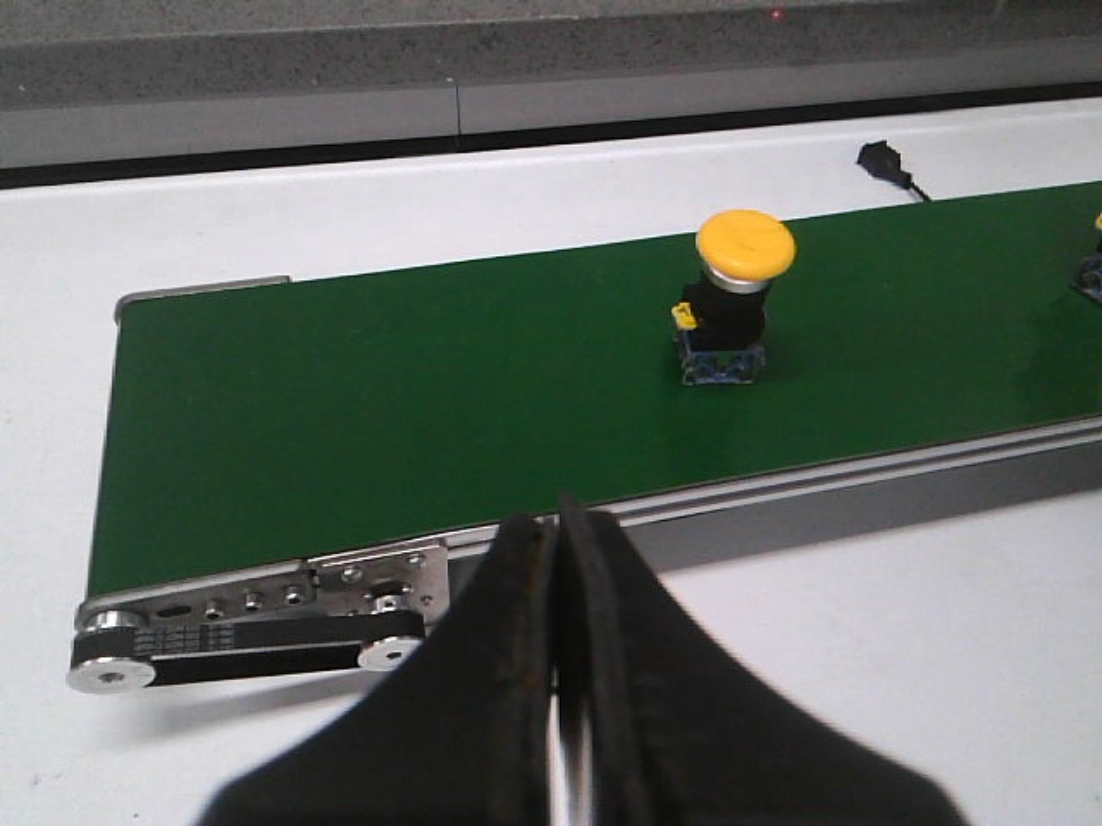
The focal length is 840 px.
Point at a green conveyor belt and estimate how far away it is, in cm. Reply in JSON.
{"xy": [312, 417], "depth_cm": 35.6}
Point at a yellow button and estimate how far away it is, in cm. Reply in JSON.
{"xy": [744, 245], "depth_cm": 32.6}
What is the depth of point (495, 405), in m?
0.364
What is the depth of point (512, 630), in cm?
8.5
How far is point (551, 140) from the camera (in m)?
0.603
